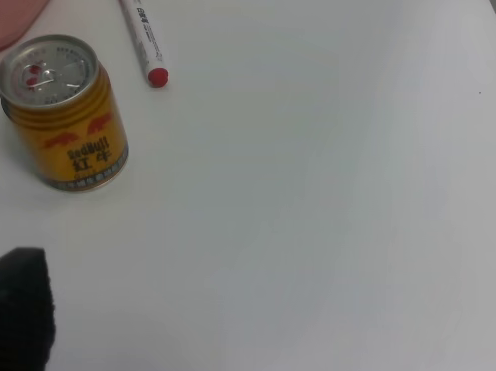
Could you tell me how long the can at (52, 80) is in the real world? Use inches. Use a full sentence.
The overall length of the can at (52, 80) works out to 4.2 inches.
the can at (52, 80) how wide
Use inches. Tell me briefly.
Edge to edge, the can at (52, 80) spans 2.5 inches.
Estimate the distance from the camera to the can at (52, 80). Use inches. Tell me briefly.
The can at (52, 80) sits 14.6 inches from the camera.
